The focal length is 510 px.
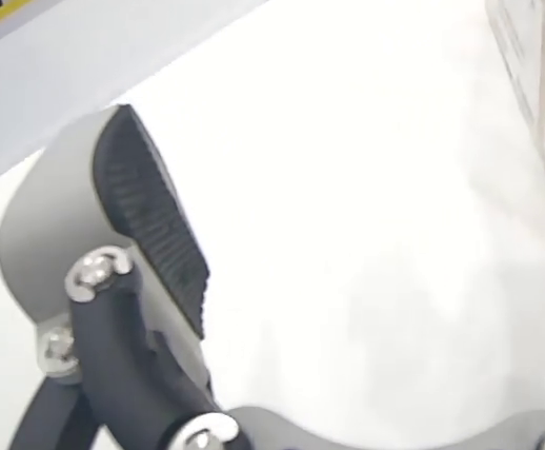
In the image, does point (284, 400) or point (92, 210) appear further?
point (284, 400)

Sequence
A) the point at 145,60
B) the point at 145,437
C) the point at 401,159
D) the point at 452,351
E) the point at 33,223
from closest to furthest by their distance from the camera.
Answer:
1. the point at 145,437
2. the point at 33,223
3. the point at 452,351
4. the point at 401,159
5. the point at 145,60

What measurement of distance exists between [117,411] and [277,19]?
13.27 inches

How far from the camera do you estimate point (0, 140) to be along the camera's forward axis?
159.4 centimetres

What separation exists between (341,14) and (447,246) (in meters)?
0.197

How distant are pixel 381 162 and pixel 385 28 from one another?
0.359ft

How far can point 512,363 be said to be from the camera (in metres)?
0.207

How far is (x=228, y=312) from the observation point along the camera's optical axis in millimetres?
273

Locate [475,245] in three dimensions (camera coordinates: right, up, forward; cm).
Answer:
(9.6, -1.1, 23.4)

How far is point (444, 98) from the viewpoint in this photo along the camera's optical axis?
0.913 feet

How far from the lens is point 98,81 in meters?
1.569

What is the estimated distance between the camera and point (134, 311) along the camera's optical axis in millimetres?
90

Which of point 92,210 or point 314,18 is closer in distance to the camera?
point 92,210

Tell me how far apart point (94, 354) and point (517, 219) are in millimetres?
204

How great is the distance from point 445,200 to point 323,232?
6.6 cm

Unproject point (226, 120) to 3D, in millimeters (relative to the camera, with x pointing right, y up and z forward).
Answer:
(-30, 68, 336)

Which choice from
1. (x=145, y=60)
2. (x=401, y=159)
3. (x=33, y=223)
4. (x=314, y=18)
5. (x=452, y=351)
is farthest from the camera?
(x=145, y=60)

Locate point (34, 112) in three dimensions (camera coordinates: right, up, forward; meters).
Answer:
(-0.692, 0.333, 1.602)

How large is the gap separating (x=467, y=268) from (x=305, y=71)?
6.83 inches

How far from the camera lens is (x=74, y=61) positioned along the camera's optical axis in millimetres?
1669

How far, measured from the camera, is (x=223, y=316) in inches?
10.77

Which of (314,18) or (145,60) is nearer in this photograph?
(314,18)

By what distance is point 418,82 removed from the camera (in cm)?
29.1
